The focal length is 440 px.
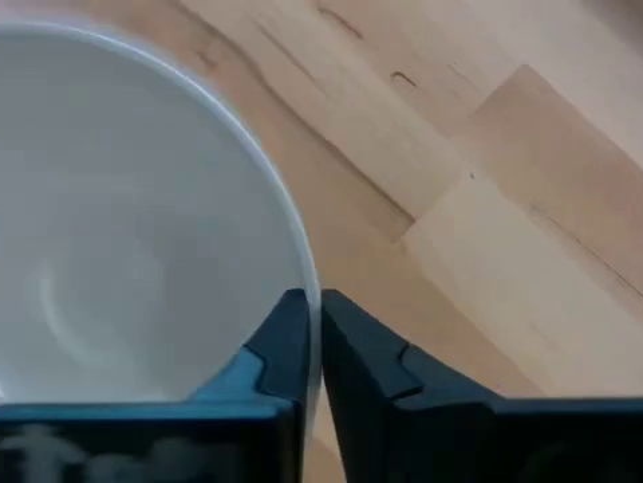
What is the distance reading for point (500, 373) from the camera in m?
0.173

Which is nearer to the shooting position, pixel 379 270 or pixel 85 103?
pixel 85 103

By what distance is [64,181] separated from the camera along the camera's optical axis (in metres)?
0.126

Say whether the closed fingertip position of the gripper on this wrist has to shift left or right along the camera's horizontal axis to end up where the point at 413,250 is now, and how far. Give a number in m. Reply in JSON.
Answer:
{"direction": "right", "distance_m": 0.035}

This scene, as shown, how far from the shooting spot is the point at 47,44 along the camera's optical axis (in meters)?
0.103

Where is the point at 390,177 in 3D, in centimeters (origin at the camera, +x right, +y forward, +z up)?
(2.7, 17.4, 2.5)

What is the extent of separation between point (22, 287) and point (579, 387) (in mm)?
203

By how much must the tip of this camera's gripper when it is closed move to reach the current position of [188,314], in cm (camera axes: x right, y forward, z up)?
(-4.3, 2.9, -0.6)

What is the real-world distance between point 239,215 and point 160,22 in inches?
4.25

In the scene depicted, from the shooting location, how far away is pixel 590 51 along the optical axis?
17.8 centimetres

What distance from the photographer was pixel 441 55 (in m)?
0.176

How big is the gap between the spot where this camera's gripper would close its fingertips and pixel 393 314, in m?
0.069

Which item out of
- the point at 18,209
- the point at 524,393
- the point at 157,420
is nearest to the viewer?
the point at 157,420

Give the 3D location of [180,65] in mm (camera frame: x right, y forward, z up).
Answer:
(-58, 174, 73)

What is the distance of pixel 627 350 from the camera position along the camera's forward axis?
0.572ft

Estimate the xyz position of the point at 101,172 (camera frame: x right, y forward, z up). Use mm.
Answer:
(-67, 125, 21)

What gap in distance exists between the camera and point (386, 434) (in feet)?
0.214

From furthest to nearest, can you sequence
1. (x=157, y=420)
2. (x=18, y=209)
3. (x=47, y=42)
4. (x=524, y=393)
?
(x=524, y=393) → (x=18, y=209) → (x=47, y=42) → (x=157, y=420)

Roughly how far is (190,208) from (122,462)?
101 millimetres

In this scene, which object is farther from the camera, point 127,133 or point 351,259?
point 351,259

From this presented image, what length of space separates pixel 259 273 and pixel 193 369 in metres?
0.044

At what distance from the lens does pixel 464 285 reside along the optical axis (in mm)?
174

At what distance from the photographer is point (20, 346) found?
13.4 cm

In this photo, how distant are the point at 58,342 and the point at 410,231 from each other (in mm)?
133

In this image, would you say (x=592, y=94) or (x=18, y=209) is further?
(x=592, y=94)

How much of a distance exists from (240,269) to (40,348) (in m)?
0.075

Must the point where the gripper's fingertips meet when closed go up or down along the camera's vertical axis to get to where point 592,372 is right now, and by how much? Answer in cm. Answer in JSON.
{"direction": "down", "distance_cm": 3.2}
